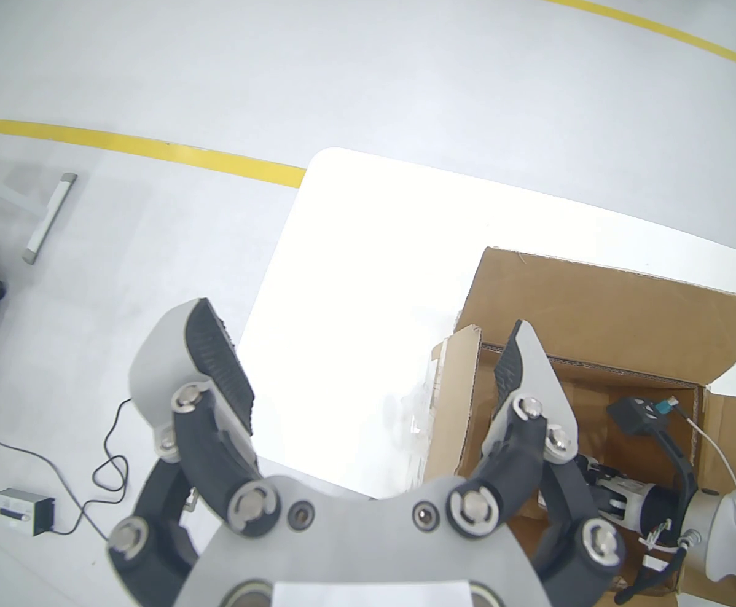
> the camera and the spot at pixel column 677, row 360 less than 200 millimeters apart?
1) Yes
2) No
2
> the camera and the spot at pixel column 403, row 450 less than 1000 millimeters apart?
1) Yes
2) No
1
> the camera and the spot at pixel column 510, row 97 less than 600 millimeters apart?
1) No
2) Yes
1
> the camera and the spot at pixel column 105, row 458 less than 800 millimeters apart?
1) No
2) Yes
1
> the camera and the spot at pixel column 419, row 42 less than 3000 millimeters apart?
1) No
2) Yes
2
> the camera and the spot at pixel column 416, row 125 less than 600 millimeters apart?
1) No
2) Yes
1
